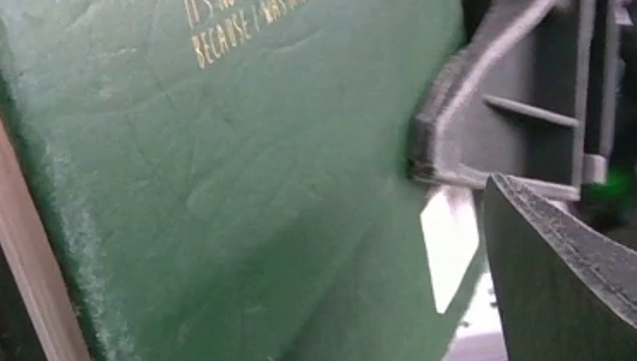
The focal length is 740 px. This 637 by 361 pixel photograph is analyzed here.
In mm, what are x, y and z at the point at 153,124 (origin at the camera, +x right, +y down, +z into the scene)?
(-22, -8, 100)

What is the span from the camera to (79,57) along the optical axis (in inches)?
3.46

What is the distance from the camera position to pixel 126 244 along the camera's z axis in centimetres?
9.6

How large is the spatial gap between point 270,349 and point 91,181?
5.0cm

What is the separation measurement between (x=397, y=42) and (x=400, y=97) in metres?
0.013

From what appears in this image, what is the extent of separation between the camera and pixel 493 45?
0.193 meters

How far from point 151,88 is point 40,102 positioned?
0.018m

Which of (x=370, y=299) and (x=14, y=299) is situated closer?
(x=14, y=299)

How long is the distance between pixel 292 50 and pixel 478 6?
116 mm

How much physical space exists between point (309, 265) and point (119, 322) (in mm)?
48

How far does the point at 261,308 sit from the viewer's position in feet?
0.408

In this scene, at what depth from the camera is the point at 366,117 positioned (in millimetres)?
157

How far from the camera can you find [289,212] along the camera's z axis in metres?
0.131

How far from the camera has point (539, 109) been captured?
216 millimetres

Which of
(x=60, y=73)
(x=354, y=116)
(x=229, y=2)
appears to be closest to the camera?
(x=60, y=73)

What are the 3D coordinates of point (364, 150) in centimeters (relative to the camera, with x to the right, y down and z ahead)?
(1.0, -0.7, 15.7)

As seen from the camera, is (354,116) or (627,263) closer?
(627,263)

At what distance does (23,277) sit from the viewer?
89 mm

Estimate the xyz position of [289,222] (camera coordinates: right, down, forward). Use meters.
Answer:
(-0.005, 0.007, 0.131)

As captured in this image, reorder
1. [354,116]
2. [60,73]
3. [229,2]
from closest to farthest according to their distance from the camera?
1. [60,73]
2. [229,2]
3. [354,116]

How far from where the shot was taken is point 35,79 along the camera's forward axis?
83mm

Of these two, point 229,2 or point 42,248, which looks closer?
point 42,248

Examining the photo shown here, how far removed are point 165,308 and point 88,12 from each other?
0.133ft
